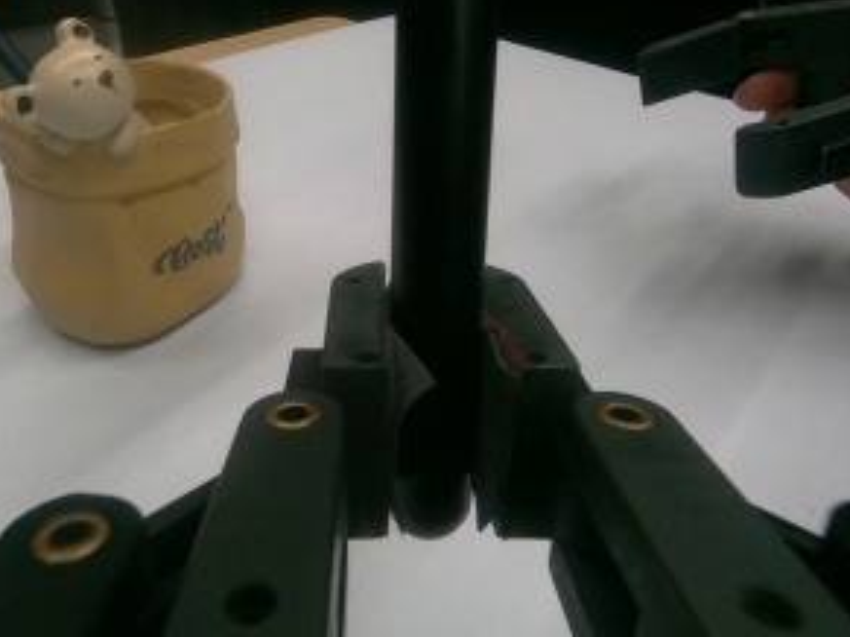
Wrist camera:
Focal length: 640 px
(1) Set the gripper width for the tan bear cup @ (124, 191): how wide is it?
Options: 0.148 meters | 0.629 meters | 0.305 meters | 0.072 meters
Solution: 0.072 meters
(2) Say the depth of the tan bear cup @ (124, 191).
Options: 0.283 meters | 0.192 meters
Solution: 0.192 meters
